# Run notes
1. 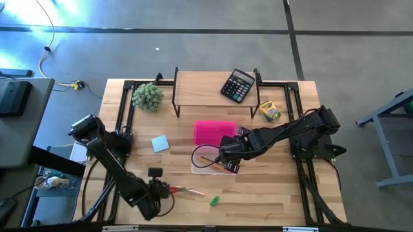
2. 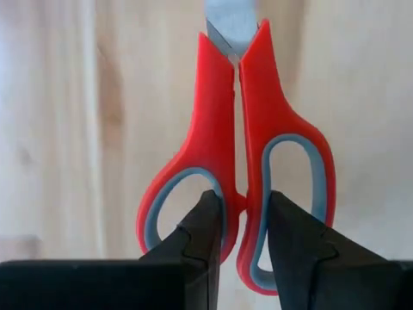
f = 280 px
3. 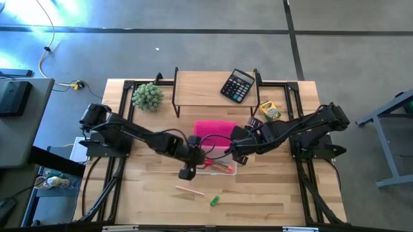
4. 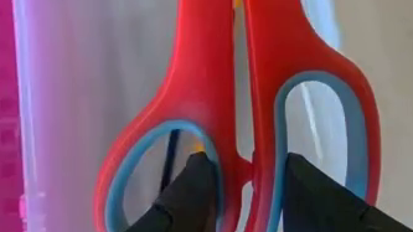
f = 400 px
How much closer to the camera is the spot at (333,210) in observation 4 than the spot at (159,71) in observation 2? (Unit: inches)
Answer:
3.1 in
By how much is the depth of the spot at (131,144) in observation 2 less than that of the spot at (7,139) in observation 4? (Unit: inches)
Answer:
1.2 in
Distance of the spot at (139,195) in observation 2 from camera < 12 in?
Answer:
Yes
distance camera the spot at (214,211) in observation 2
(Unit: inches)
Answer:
Roughly 3.4 in
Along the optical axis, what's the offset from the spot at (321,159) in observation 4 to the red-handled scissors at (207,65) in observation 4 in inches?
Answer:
Roughly -3.2 in
